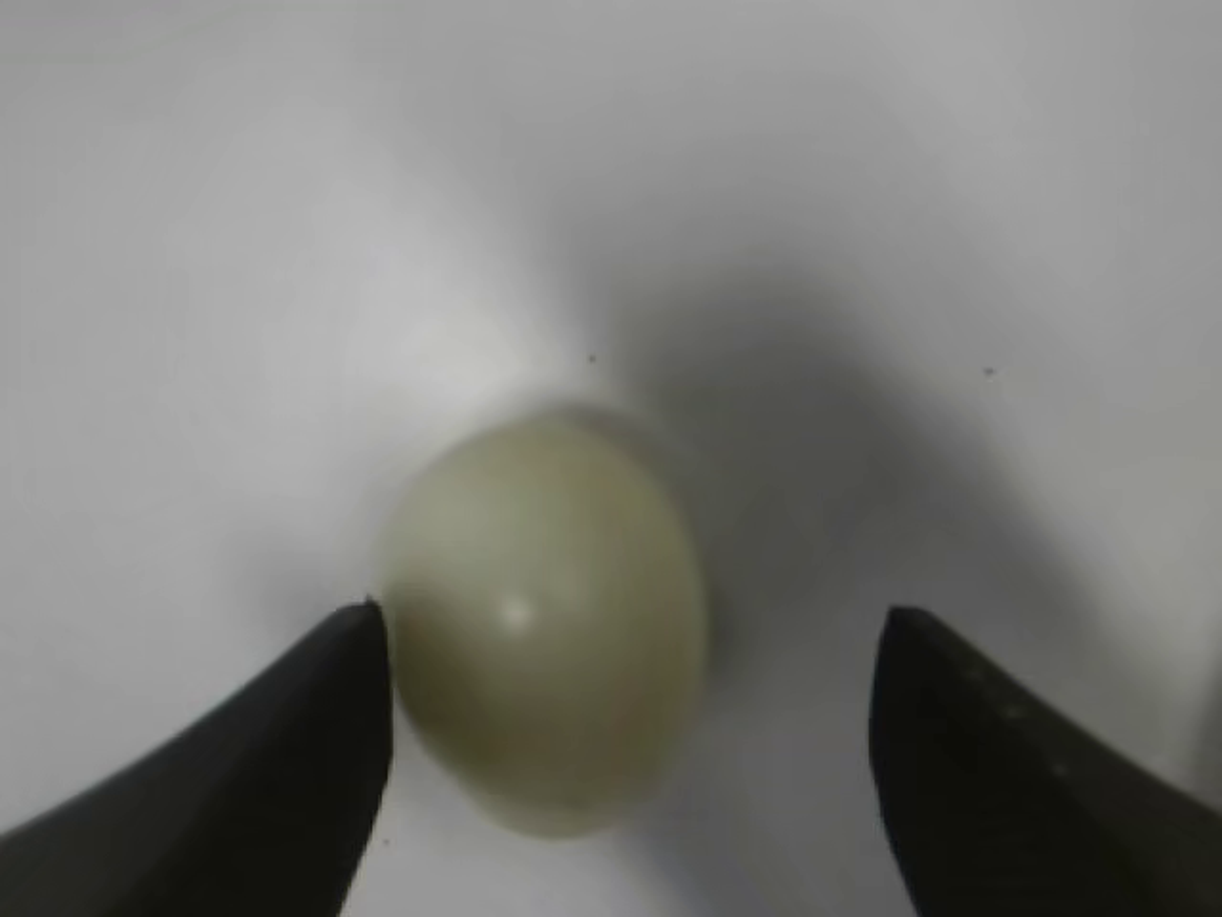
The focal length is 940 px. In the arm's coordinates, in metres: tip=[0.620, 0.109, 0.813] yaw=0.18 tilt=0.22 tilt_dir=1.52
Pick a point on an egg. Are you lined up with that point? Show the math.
Egg: pixel (545, 623)
Spot straight below the gripper: (625, 653)
Offset right in the image ≈ -0.010 m
Offset up in the image ≈ 0.005 m
Image right, in the arm's axes = (cos(yaw), sin(yaw)) = (cos(0.18), sin(0.18)) = (0.984, 0.179)
Image up, in the arm's axes = (-sin(yaw), cos(yaw)) = (-0.179, 0.984)
Move = offset right * image right + offset up * image up = -0.010 * (0.984, 0.179) + 0.005 * (-0.179, 0.984) = (-0.011, 0.003) m
New position = tip + move = (0.620, 0.109) + (-0.011, 0.003) = (0.609, 0.112) m
Distance to move = sqrt((-0.011)^2 + 0.003^2) = 0.011 m
Lined up (within 0.02 m)? 0.011 < 0.02, so yes
